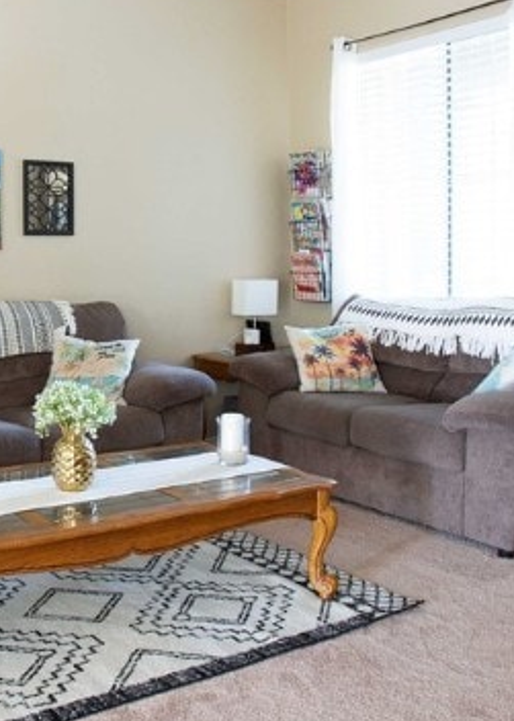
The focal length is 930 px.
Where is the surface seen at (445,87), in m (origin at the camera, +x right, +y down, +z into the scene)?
(1.02, -1.50, 5.07)

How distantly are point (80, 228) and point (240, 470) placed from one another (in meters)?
2.39

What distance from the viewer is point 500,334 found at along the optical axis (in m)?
4.49

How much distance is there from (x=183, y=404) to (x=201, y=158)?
6.15 feet

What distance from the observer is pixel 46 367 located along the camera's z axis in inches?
186

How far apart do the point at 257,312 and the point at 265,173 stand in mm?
981

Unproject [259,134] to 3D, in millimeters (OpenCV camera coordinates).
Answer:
(11, -1473, 5932)

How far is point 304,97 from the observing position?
19.5 feet

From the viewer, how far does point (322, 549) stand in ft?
10.8

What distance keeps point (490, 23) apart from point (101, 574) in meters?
3.34

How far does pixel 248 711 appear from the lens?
8.48 feet

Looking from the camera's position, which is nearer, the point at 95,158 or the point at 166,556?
the point at 166,556

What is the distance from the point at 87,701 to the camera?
8.52 feet

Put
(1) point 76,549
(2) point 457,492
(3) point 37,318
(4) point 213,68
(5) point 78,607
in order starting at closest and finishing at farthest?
(1) point 76,549, (5) point 78,607, (2) point 457,492, (3) point 37,318, (4) point 213,68

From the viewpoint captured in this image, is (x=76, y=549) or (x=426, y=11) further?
(x=426, y=11)

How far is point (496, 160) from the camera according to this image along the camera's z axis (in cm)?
487

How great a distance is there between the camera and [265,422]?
16.1 ft

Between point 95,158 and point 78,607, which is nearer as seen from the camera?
point 78,607

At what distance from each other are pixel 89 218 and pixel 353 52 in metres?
1.88

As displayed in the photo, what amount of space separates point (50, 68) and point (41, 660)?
134 inches

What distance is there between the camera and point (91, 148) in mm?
5229

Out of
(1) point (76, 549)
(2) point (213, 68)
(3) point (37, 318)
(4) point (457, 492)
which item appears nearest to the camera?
(1) point (76, 549)

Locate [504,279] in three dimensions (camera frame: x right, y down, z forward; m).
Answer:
(1.25, -0.43, 4.88)
